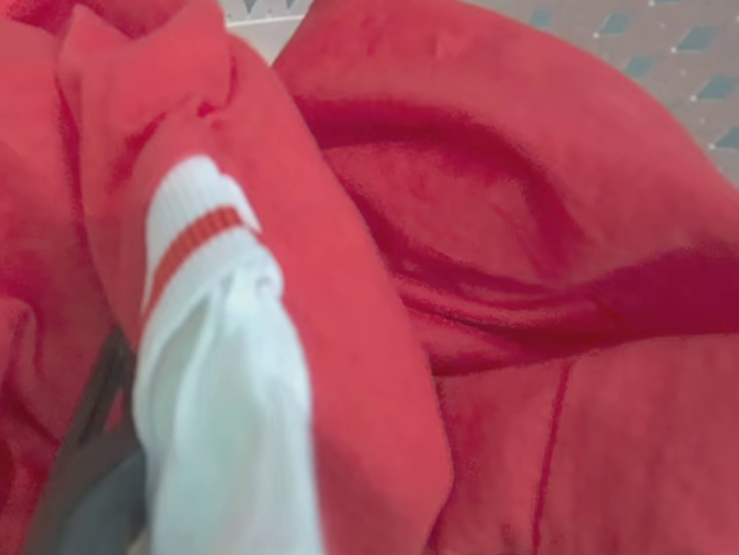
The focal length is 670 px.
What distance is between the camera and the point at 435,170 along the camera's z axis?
0.420ft

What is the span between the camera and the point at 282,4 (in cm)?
18.2

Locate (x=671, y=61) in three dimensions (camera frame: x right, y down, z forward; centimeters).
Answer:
(6.9, -5.0, 17.9)

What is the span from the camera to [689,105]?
18.2 cm

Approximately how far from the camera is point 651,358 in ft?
0.38

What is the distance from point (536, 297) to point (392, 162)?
0.114 feet

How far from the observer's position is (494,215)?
0.12 meters

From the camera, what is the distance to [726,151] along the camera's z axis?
17.9 centimetres

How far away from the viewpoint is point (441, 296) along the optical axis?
0.13 meters

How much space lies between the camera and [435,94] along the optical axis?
12.6cm

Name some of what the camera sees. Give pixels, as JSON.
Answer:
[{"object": "cuff", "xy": [200, 277]}]

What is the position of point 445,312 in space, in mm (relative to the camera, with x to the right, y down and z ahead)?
(13, 6, 127)

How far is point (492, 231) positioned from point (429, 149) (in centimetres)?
1.9
